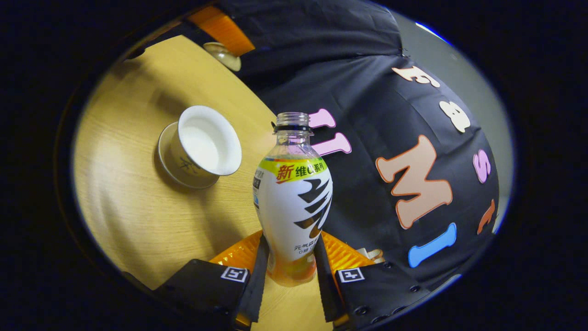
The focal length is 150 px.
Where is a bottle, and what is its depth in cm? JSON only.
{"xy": [293, 197], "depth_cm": 8.5}
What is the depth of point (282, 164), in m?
0.090
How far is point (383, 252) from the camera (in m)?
0.444
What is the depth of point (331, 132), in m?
0.686
